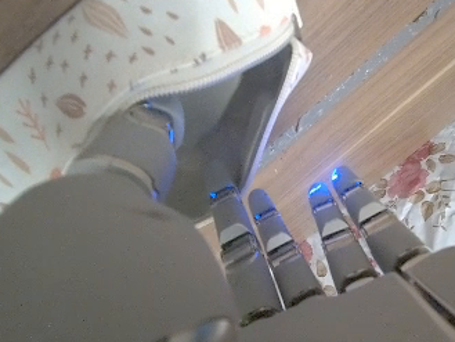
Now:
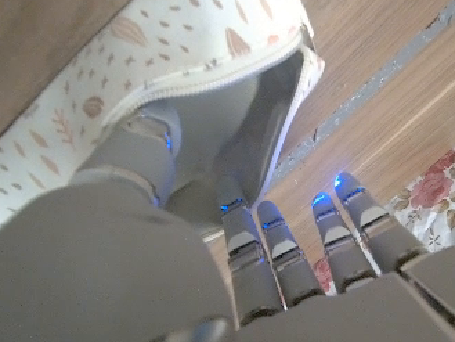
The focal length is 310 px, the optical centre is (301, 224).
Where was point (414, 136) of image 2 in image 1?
[394, 127]
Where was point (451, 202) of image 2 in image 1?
[426, 194]
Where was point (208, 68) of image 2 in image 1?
[197, 64]
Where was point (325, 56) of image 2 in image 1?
[312, 45]
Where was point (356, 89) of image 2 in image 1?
[341, 80]
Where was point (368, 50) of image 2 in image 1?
[355, 41]
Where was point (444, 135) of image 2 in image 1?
[423, 127]
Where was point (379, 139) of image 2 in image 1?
[361, 130]
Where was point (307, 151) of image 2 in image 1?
[289, 141]
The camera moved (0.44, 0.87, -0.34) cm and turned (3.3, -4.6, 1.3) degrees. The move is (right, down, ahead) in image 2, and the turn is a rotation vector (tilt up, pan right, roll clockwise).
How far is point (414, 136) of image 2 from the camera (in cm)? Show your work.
Same point in image 1: (394, 127)
Lens distortion: small, but non-square pixels can throw off triangulation
Depth by eye ≈ 35.2 cm
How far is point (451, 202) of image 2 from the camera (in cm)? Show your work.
Same point in image 1: (426, 194)
Lens distortion: small
Corrected for the turn = (426, 194) rotated by (-3.3, 4.6, -1.3) degrees = (455, 208)
Shift in y = 208 − 202 = 6 px, too small to triangulate
Depth by eye ≈ 43.0 cm
